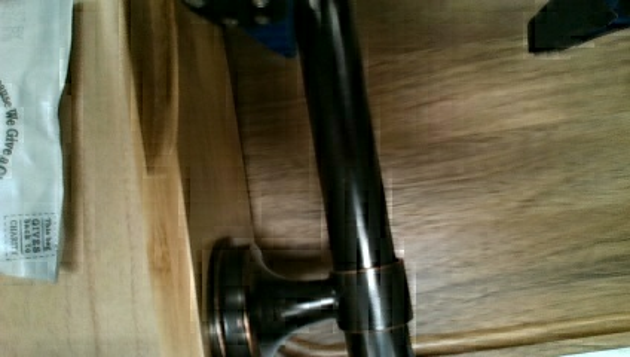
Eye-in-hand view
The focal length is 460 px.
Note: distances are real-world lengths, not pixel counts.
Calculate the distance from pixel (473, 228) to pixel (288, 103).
0.108 metres
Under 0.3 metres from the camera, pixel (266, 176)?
Yes
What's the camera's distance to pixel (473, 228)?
0.218 metres
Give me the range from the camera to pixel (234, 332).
0.145 metres
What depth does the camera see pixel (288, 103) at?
0.228 metres
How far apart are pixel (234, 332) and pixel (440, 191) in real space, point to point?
0.121 metres
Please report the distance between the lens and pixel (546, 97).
0.220 metres
